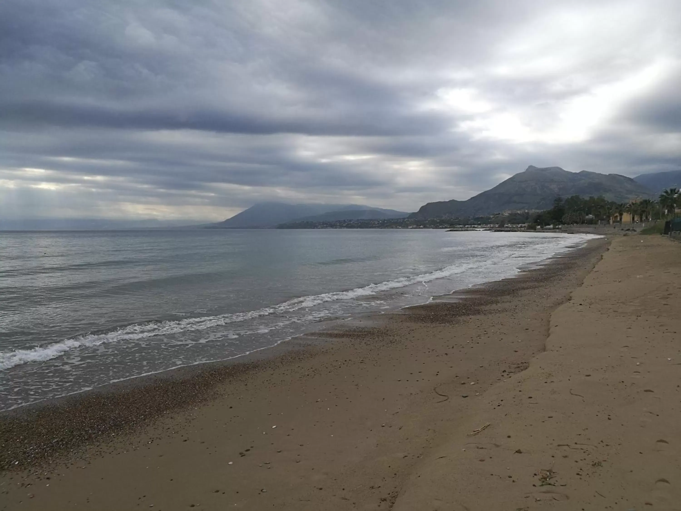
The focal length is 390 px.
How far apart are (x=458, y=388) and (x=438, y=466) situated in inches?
120

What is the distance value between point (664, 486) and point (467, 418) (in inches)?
97.8

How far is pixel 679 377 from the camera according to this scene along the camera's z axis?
20.6 ft

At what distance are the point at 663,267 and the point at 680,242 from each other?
2248 centimetres

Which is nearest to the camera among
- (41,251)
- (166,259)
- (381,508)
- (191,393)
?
(381,508)

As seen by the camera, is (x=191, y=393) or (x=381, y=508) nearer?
(x=381, y=508)

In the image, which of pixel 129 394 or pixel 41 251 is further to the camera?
pixel 41 251

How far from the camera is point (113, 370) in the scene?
9.80 meters

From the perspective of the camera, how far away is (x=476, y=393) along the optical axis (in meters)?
6.97

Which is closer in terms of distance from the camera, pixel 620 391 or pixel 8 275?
pixel 620 391

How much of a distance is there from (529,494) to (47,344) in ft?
44.7

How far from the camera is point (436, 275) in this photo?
28734 mm

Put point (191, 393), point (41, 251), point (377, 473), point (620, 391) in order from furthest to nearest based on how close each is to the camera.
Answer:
point (41, 251) → point (191, 393) → point (620, 391) → point (377, 473)

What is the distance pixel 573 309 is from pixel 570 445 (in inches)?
407

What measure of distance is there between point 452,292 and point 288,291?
889cm

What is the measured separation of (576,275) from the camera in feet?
81.1

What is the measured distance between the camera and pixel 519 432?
5.00m

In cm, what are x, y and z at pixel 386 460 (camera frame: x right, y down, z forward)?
(60, 265, 511)

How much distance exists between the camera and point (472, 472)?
4230 millimetres

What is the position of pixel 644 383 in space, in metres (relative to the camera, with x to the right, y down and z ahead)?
(4.79, 2.02, 6.21)

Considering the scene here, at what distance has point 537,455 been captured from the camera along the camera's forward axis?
4430mm

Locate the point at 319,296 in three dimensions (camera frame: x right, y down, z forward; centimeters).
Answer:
(-105, 210, 2008)

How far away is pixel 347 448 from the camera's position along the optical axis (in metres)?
5.51
